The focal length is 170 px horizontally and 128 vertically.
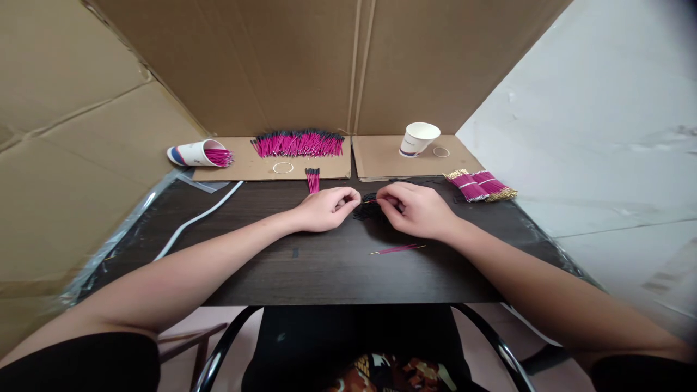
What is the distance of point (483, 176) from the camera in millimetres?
393

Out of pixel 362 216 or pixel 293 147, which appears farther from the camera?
pixel 293 147

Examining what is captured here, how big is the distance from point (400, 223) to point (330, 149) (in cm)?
30.2

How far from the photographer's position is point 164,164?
0.379m

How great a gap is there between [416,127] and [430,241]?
0.322 meters

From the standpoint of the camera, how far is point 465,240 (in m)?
0.244

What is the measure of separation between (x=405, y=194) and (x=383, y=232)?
0.119 metres

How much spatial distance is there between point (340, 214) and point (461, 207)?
0.268m

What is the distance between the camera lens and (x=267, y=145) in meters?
0.438

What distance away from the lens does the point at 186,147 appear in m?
0.361

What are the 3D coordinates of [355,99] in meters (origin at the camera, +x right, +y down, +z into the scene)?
(0.030, -0.292, 0.393)

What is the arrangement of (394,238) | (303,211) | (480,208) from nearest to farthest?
(303,211)
(394,238)
(480,208)

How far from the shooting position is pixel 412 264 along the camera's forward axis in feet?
0.954

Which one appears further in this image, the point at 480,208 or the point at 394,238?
the point at 480,208

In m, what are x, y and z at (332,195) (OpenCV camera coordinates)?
(-0.017, -0.003, 0.293)

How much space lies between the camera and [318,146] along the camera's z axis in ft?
1.430

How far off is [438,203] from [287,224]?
0.231 m

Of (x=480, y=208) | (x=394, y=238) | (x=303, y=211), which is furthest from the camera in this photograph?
(x=480, y=208)

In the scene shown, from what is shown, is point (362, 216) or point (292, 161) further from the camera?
point (292, 161)

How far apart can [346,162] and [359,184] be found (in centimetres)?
8.3

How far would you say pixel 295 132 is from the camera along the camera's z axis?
0.452 m

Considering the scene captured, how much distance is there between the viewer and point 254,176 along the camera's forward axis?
0.398 m

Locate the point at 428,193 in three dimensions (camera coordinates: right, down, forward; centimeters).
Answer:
(12.6, -0.7, 25.1)
